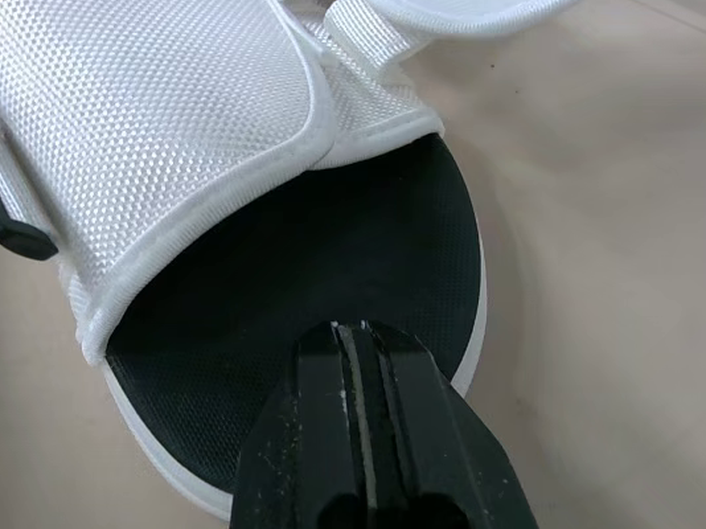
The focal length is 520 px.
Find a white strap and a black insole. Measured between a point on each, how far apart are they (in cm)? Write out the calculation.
White strap: at (378, 42), depth ≈ 11.8 cm
Black insole: at (370, 240), depth ≈ 11.7 cm
Gap across the image ≈ 4.5 cm
Depth gap = 11.8 - 11.7 = 0.1 cm
Total distance = √(gap across the image² + depth gap²) = √(4.5² + 0.1²) = 4.5 cm
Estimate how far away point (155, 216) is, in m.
0.09
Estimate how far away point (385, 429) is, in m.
0.06
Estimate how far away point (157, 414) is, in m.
0.09
